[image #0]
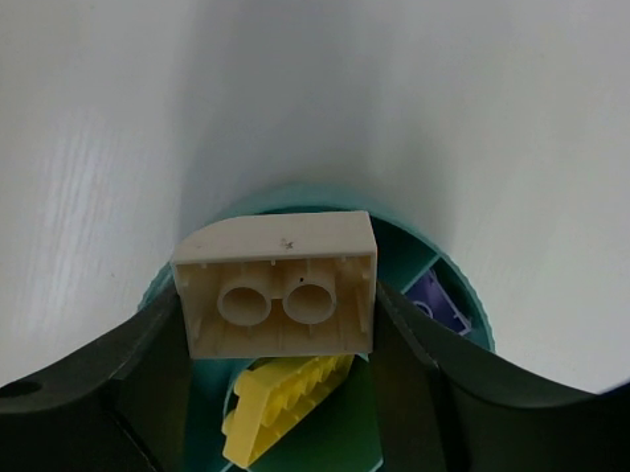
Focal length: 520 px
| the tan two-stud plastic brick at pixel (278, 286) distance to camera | 0.121 m |
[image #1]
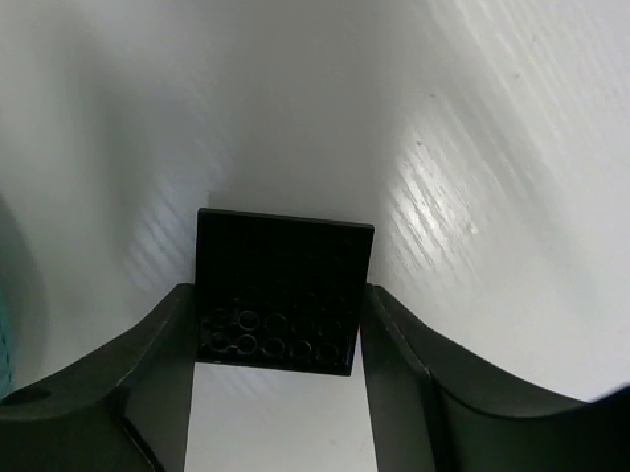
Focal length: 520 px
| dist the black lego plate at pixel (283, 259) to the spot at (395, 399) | 0.057 m |
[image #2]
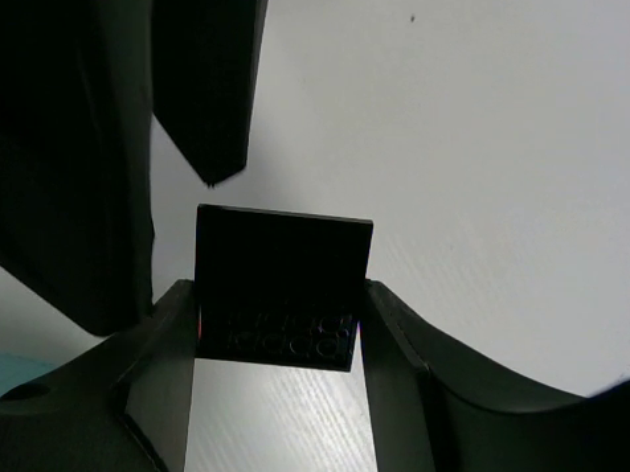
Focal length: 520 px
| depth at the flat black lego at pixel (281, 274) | 0.147 m |
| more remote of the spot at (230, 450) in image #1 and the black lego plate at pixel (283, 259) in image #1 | the spot at (230, 450) in image #1 |
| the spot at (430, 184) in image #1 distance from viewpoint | 0.144 m |
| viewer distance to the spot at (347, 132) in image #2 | 0.284 m |
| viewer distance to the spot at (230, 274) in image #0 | 0.119 m |
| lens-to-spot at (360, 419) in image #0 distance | 0.219 m |
